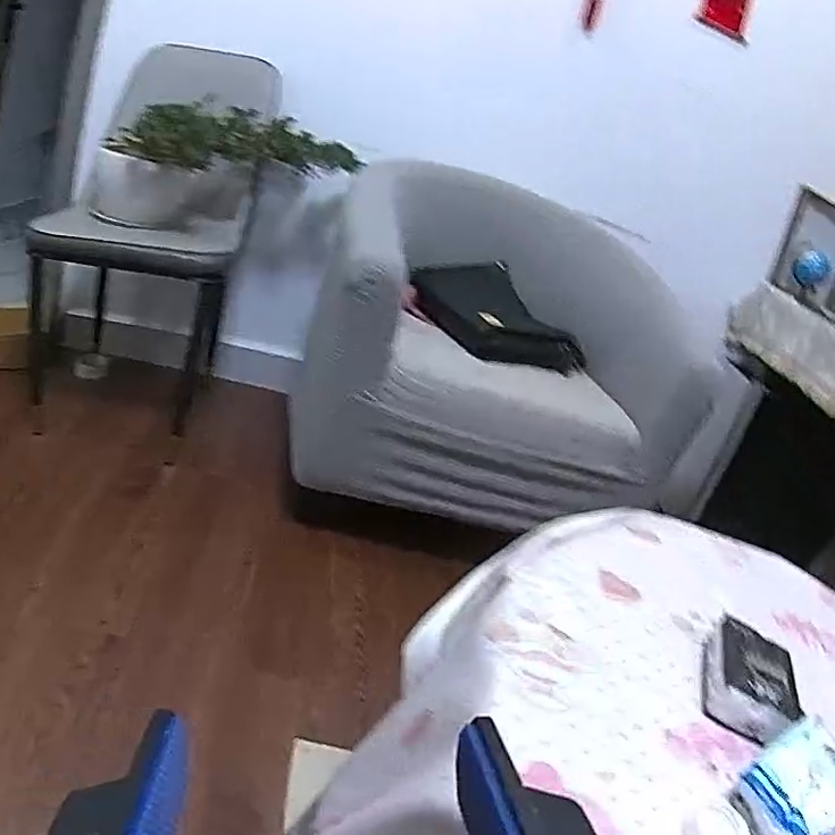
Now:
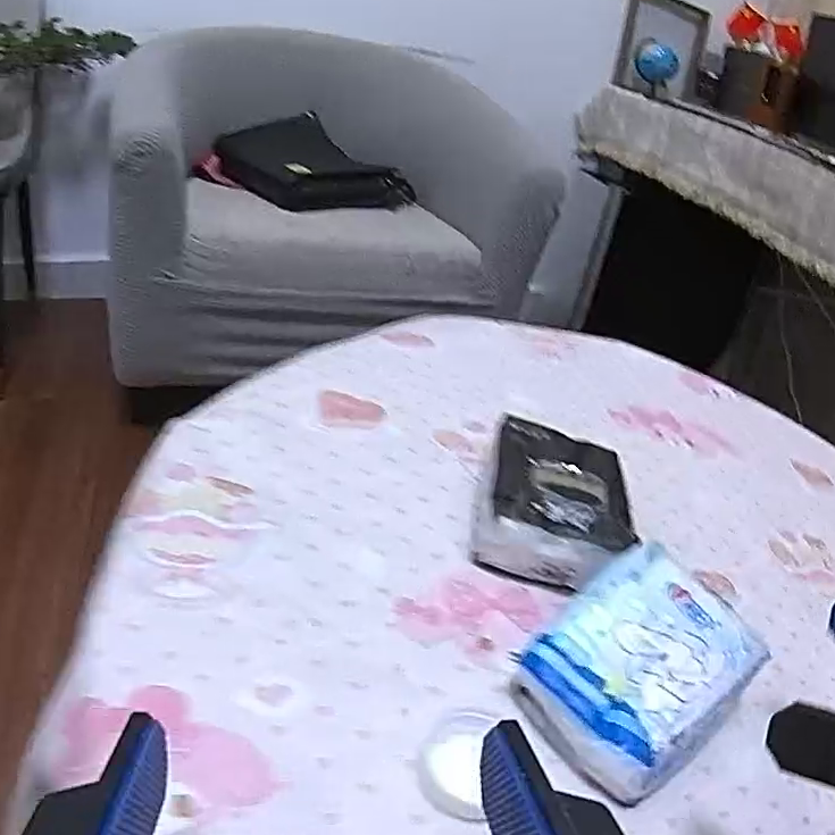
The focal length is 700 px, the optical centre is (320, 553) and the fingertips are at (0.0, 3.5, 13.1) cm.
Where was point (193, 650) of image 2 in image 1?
[558, 742]
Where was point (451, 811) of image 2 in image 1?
out of view
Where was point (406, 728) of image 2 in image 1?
[677, 810]
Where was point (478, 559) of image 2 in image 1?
[707, 711]
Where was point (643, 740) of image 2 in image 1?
[806, 834]
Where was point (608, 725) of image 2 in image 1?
[788, 822]
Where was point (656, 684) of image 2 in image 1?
[814, 802]
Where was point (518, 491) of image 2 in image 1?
[739, 670]
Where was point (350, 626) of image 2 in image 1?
[641, 742]
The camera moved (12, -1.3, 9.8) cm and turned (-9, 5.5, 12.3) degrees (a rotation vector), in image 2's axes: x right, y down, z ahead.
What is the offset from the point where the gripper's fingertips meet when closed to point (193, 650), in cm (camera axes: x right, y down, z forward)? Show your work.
In image 1: (558, 742)
Lens distortion: too large to triangulate
Depth by eye ≈ 19.6 cm
Right of the camera = (x − centre x) × depth ÷ focal length = (193 − 320) × 19.6 ÷ 700 = -3.6 cm
Down from the camera = (y − centre y) × depth ÷ focal length = (650 − 553) × 19.6 ÷ 700 = 2.7 cm
Offset = (right, down, depth) − fingertips = (-3.6, 2.7, 19.6) − (0.0, 3.5, 13.1) = (-3.6, -0.8, 6.5) cm
Is that point where the fingertips would close? no
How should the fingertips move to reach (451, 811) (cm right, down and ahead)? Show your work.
In image 1: out of view, so can't triangulate
Depth by eye ≈ 16.9 cm
Right of the camera ≈ 3.4 cm
Down from the camera ≈ 6.6 cm
Offset = (right, down, depth) − fingertips = (3.4, 6.6, 16.9) − (0.0, 3.5, 13.1) = (3.4, 3.1, 3.8) cm
Is that point where the fingertips would close? no
